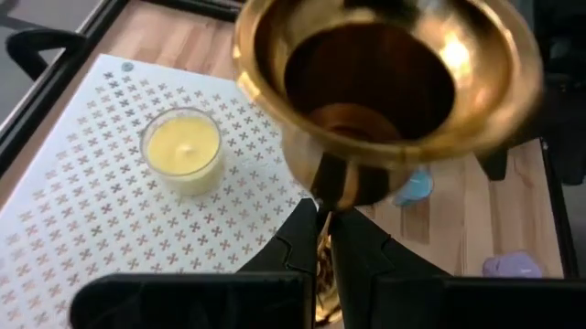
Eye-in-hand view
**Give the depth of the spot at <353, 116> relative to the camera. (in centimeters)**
9.8

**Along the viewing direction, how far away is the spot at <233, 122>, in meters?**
0.248

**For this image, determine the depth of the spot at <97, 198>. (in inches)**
8.2

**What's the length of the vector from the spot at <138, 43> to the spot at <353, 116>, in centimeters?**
48.9

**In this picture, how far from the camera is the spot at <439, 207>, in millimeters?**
407

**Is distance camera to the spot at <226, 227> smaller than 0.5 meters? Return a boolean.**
True

